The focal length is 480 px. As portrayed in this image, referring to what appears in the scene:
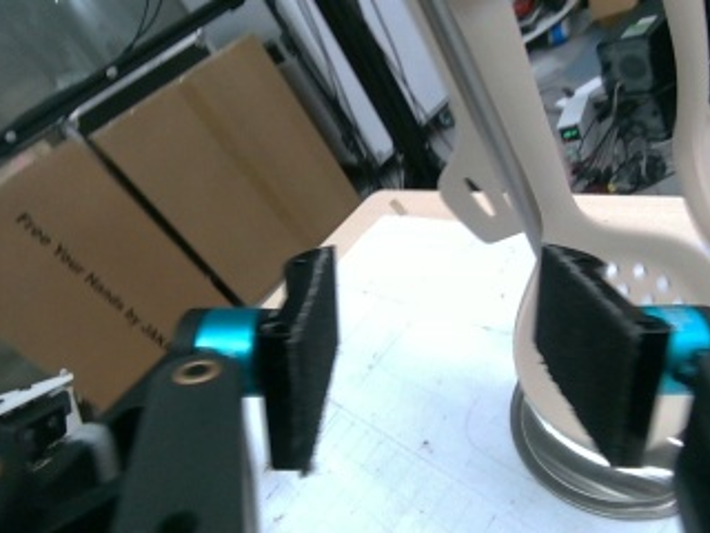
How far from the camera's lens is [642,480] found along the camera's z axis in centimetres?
26.3

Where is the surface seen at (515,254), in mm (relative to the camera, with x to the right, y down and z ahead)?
(162, -12, 473)

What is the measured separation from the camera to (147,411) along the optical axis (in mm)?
63

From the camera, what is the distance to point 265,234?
211.3cm

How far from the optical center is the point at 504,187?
216 mm

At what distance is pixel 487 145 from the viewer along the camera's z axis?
0.21 m

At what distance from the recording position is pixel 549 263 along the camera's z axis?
0.10 meters

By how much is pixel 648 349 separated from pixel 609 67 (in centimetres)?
169.8

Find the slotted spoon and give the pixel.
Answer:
[644, 285]

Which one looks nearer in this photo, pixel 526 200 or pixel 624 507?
pixel 526 200

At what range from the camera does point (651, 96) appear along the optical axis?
1.40 meters

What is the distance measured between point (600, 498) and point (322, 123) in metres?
2.10

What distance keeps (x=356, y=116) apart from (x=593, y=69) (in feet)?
4.08

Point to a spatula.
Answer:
(478, 194)

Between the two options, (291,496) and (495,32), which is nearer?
(495,32)

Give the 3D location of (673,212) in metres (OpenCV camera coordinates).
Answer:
(0.285, -0.049, 0.410)

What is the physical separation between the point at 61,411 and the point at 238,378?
0.39 m

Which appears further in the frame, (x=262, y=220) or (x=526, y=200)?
(x=262, y=220)

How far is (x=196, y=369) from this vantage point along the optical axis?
0.233 feet
